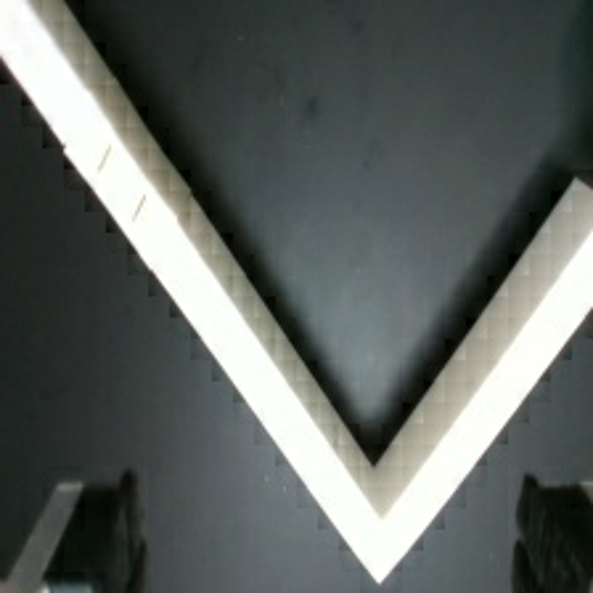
Find the depth of the white rail at pixel 252,305. Tell me briefly.
Answer:
Maybe 23.3 cm.
what is distance between the white rail at pixel 252,305 and pixel 464,337
Tell me briefly.
Answer:
~12.8 cm
distance from camera to pixel 131,207? Tell me briefly.
Answer:
I'd estimate 20.3 cm.
